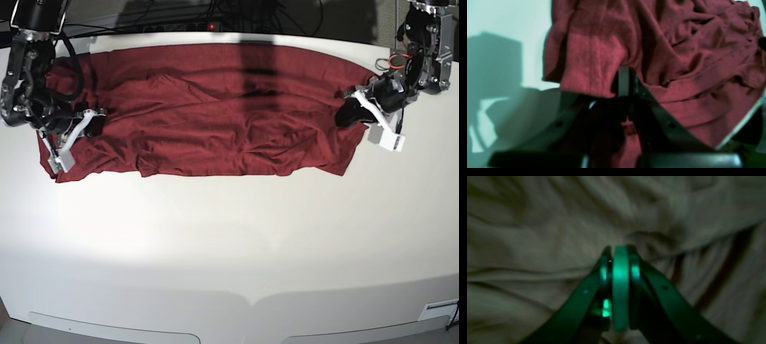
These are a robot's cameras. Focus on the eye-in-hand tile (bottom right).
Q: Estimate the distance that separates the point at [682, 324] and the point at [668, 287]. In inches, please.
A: 0.8 in
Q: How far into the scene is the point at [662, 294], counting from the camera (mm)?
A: 75 mm
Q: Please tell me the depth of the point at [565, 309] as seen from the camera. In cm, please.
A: 7.1 cm
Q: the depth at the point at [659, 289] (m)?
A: 0.078 m
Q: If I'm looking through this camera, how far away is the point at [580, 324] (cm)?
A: 6.4 cm
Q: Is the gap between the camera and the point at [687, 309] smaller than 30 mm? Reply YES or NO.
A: NO
